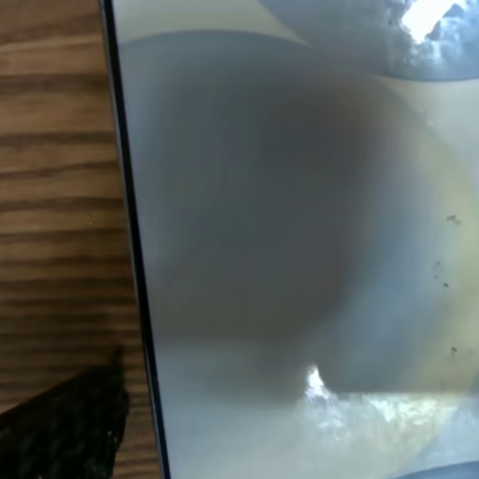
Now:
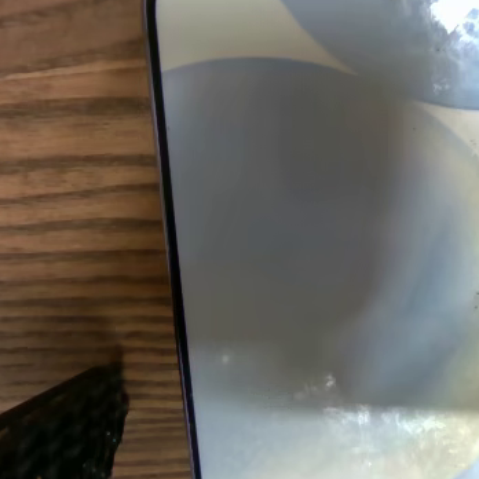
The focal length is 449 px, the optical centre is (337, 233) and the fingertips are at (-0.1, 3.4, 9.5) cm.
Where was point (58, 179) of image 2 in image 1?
[15, 158]
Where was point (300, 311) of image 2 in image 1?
[270, 298]
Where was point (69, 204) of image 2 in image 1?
[28, 183]
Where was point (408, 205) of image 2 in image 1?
[369, 178]
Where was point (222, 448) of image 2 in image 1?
[192, 449]
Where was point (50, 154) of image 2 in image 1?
[5, 133]
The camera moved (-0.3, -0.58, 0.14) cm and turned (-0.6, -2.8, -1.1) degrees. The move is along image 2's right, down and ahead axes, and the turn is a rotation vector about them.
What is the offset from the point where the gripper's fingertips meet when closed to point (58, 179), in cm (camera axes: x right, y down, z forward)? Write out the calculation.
In image 1: (15, 158)
Lens distortion: small
Without the rotation = (15, 158) rotated by (0.6, 2.8, 1.1) degrees = (48, 150)
Shift in y = 150 − 179 = -29 px
Pixels from centre = 150 − 233 = -83 px
Depth = (focal length × move down − pixels from centre × move ahead) / shift = (449 × (-0.58) − (-83) × 0.14) / (-29) = (-260.42 − (-11.62)) / (-29) = -248.8 / (-29) = 8.6 cm
Right of the camera = (x − centre x) × depth / focal length = (58 − 337) × 8.6 / 449 = -5.3 cm
Down from the camera = (y − centre y) × depth / focal length = (179 − 233) × 8.6 / 449 = -1.0 cm
Offset = (right, down, depth) − fingertips = (-5.3, -1.0, 8.6) − (-0.1, 3.4, 9.5) = (-5.2, -4.4, -0.9) cm
Between the fingers? no
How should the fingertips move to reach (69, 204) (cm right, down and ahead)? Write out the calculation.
In image 1: (28, 183)
Lens distortion: small
Without the rotation = (28, 183) rotated by (0.6, 2.8, 1.1) degrees = (60, 174)
Shift in y = 174 − 204 = -30 px
Pixels from centre = 174 − 233 = -59 px
Depth = (focal length × move down − pixels from centre × move ahead) / shift = (449 × (-0.58) − (-59) × 0.14) / (-30) = (-260.42 − (-8.26)) / (-30) = -252.16 / (-30) = 8.4 cm
Right of the camera = (x − centre x) × depth / focal length = (69 − 337) × 8.4 / 449 = -5.0 cm
Down from the camera = (y − centre y) × depth / focal length = (204 − 233) × 8.4 / 449 = -0.5 cm
Offset = (right, down, depth) − fingertips = (-5.0, -0.5, 8.4) − (-0.1, 3.4, 9.5) = (-4.9, -3.9, -1.1) cm
Between the fingers? no
